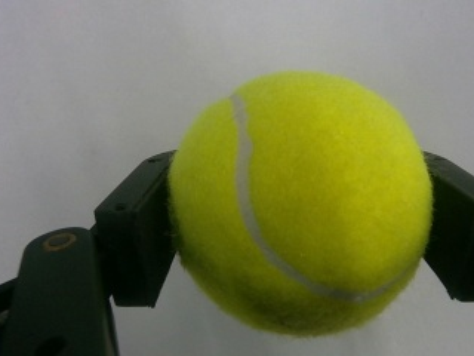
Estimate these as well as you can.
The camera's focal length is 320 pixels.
Does a 3 centimeters opening suffice to grasp the yellow tennis ball @ x=301, y=183 across its width? no
What depth does the camera see the yellow tennis ball @ x=301, y=183 at (cm)? around 7 centimeters
